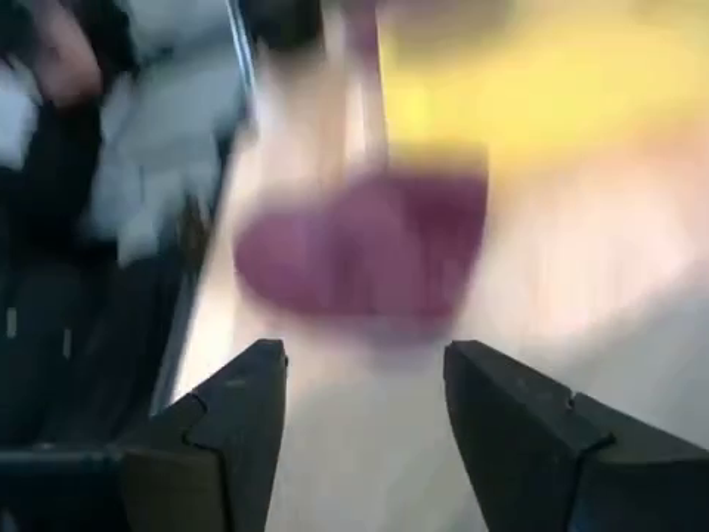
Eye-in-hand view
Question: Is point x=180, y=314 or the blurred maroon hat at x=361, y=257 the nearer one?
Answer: the blurred maroon hat at x=361, y=257

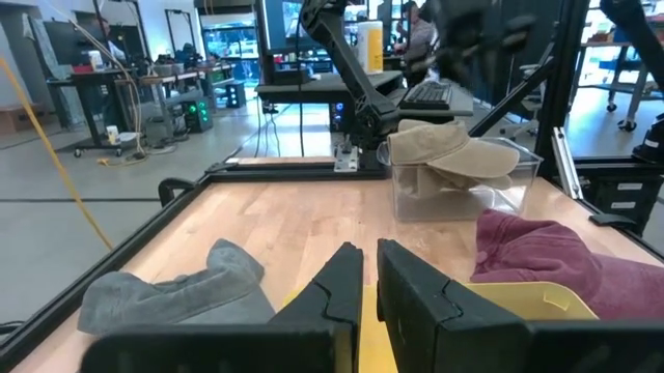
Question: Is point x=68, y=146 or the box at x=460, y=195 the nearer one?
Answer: the box at x=460, y=195

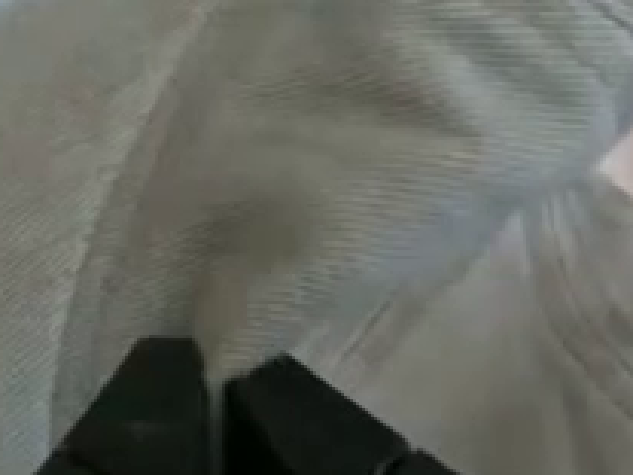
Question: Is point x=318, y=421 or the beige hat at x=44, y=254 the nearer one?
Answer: point x=318, y=421

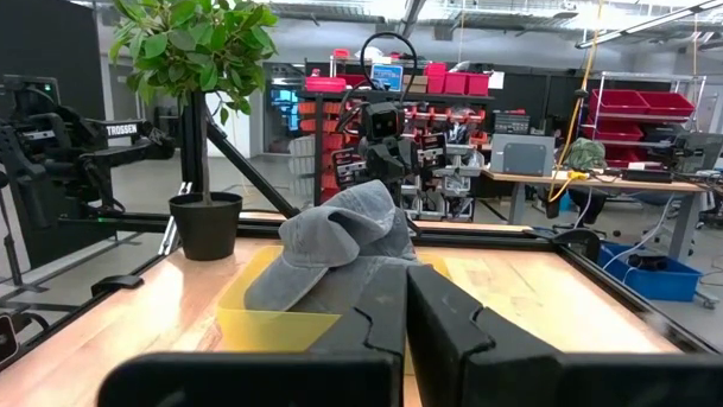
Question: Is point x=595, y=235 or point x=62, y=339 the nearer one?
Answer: point x=62, y=339

